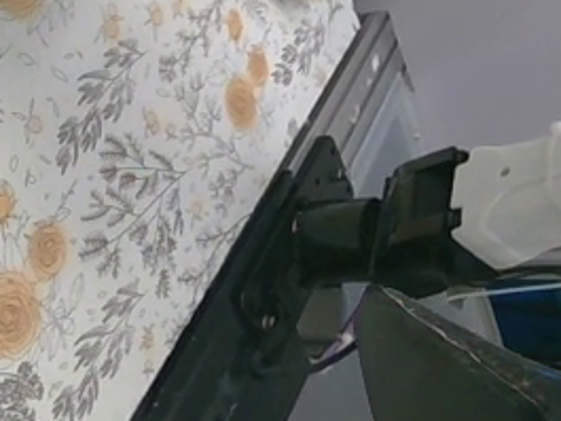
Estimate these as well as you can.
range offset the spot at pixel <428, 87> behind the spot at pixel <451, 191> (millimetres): 325
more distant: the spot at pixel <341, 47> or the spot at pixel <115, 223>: spot at pixel <341, 47>
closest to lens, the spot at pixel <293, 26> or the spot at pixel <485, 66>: spot at pixel <293, 26>
